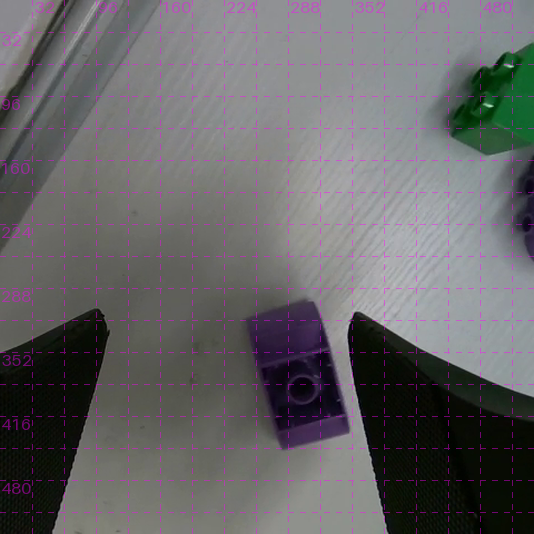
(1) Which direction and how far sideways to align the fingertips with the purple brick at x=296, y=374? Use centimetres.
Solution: right: 2.8 centimeters
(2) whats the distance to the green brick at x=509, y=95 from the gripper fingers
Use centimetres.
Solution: approximately 13.3 centimeters
